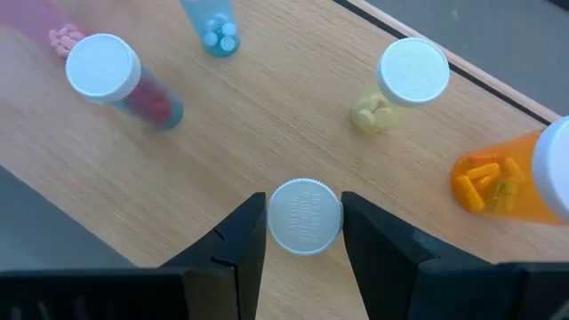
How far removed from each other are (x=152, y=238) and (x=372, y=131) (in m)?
0.137

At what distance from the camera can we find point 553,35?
740mm

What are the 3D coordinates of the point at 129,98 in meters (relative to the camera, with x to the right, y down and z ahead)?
(-0.061, -0.025, 0.116)

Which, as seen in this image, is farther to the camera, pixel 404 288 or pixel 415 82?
pixel 415 82

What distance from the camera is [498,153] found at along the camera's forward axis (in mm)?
139

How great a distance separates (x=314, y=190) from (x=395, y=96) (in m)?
0.048

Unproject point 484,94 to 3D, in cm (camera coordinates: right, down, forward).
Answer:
(11.8, -3.7, 16.6)

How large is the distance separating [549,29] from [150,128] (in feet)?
3.310

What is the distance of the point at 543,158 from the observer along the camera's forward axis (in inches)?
3.97

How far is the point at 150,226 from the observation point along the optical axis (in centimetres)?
16.1

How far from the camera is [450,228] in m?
0.157

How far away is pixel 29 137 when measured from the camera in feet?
0.554

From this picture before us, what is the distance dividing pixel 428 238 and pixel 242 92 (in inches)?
5.14

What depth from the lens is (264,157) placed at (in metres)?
0.165

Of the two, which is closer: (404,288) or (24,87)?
(404,288)

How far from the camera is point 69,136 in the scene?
168 millimetres

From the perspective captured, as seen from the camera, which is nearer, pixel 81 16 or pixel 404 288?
pixel 404 288
